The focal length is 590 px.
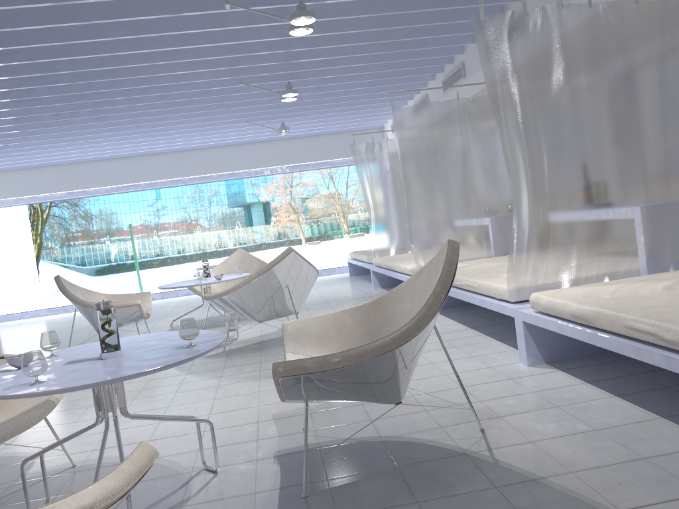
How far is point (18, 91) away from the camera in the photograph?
18.3ft

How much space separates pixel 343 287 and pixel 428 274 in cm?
575

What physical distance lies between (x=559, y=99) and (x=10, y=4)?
3283 mm

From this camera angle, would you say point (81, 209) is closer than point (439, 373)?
No

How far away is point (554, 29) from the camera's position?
3.08 meters

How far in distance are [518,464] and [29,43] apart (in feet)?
14.1

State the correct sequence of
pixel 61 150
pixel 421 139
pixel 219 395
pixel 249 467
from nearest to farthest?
pixel 249 467 < pixel 219 395 < pixel 421 139 < pixel 61 150

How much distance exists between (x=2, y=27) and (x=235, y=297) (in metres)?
2.40

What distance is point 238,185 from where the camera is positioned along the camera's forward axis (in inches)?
463

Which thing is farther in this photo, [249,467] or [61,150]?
[61,150]

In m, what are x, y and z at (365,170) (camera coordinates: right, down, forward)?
(0.33, -1.06, 7.44)

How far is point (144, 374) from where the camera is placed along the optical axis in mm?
1660

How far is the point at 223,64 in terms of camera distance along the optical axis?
5469 mm

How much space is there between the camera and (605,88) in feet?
10.3

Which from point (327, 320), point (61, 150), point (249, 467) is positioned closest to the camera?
point (249, 467)

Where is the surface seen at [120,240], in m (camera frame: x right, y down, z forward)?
(-4.30, -0.27, 11.53)

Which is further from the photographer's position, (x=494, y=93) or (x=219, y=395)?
(x=219, y=395)

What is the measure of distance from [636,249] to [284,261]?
2.31 m

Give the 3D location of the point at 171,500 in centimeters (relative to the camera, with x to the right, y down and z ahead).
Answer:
(-58, 85, 204)

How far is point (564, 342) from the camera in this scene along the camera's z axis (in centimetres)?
311

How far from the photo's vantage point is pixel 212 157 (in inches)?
392

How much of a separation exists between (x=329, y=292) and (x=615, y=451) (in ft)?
19.3

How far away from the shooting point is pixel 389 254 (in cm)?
752
